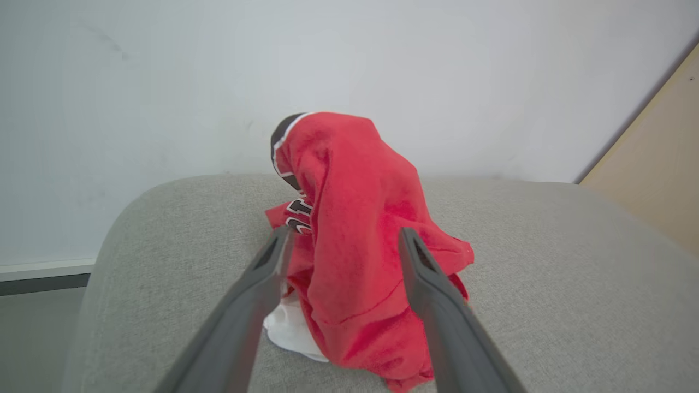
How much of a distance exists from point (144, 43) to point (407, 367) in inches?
16.63

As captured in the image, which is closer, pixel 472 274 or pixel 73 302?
pixel 472 274

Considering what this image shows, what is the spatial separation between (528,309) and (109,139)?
0.53 m

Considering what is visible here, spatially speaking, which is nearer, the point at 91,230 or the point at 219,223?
the point at 219,223

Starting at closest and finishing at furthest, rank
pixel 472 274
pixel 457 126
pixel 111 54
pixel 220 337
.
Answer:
pixel 220 337, pixel 472 274, pixel 111 54, pixel 457 126

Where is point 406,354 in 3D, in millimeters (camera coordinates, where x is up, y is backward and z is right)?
(-69, -133, 29)

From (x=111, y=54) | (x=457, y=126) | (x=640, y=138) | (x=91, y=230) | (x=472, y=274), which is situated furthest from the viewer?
(x=640, y=138)

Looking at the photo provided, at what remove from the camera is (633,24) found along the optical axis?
0.53m

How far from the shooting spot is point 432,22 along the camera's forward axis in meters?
0.40

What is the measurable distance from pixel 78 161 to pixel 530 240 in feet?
1.97

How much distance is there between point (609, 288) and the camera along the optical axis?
0.883ft

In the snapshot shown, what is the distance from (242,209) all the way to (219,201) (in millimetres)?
29

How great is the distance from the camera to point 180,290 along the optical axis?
0.19 meters

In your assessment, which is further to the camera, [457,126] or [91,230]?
[457,126]

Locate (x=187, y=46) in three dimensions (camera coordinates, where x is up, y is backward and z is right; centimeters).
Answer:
(20.8, -31.7, -19.7)

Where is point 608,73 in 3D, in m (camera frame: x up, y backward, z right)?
(0.347, -0.605, 0.633)

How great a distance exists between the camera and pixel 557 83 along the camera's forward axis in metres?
0.57

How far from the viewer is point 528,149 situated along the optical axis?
0.69m

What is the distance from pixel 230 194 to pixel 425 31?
1.251ft

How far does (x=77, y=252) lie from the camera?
1.441 ft

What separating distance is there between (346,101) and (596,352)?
1.411 feet

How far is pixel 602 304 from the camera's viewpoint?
24.4 cm

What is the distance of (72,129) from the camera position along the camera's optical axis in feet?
1.07
